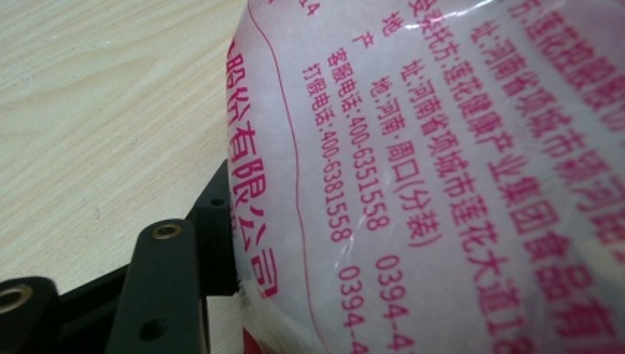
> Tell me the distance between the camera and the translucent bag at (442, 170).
6.0 cm.
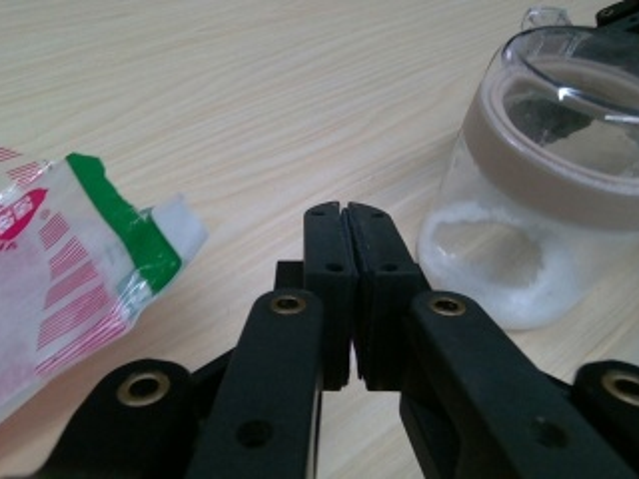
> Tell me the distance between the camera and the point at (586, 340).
20.3 cm.
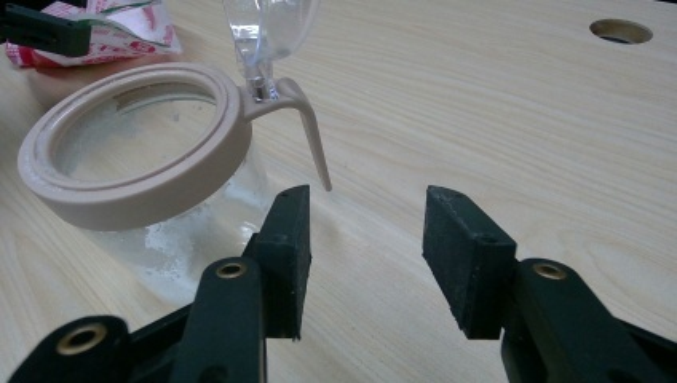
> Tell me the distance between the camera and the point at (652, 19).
32.9 cm.
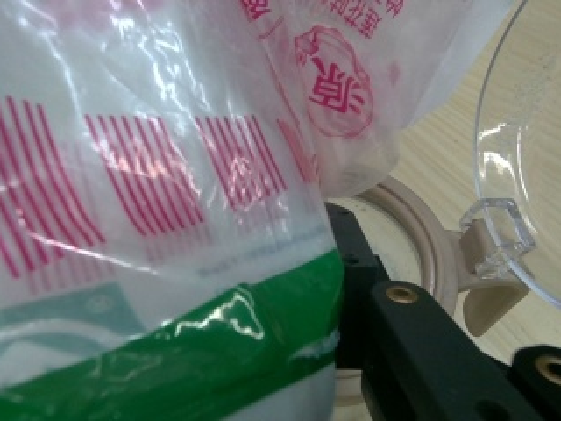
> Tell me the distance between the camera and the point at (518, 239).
10.1 cm.
